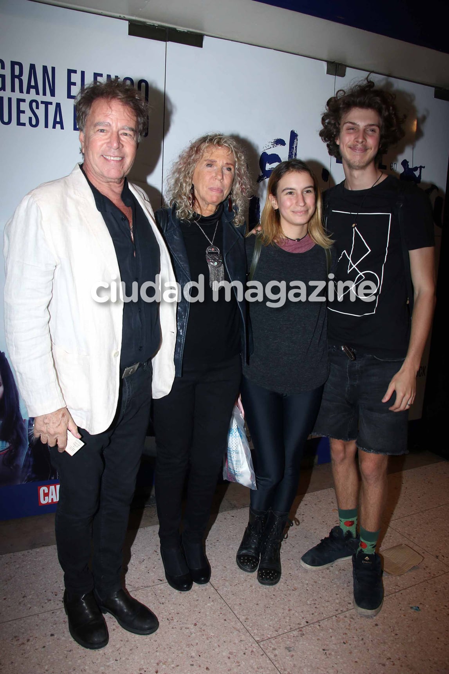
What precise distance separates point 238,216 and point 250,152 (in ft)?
3.12

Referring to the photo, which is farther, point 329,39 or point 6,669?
point 329,39

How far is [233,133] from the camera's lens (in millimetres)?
2789

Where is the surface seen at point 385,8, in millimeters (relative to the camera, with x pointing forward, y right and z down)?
(2393, 790, -1610)

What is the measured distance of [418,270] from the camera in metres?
1.99

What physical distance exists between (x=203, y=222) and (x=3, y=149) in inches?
42.5

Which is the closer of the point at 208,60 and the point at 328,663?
the point at 328,663

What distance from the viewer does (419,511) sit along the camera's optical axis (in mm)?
2844

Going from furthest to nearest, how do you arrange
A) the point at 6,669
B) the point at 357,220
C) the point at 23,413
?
1. the point at 23,413
2. the point at 357,220
3. the point at 6,669

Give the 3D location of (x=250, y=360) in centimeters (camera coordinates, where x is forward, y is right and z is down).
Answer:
(210, 11, 10)

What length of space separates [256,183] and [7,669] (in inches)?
101

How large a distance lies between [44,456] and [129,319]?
132 centimetres

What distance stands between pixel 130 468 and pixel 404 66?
2778mm

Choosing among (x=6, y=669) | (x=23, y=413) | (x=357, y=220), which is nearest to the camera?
(x=6, y=669)

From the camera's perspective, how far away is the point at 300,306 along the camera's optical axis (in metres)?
2.04

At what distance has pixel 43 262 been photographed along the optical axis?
1.49 metres

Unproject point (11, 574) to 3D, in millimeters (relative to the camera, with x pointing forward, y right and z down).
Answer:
(2184, -952, 1060)

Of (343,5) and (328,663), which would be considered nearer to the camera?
(328,663)

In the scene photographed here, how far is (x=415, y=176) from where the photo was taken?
347 cm

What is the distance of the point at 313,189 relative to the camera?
206cm

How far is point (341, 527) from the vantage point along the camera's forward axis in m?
2.40

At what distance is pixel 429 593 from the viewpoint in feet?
7.13

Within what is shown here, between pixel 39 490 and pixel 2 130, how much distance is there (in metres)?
1.82
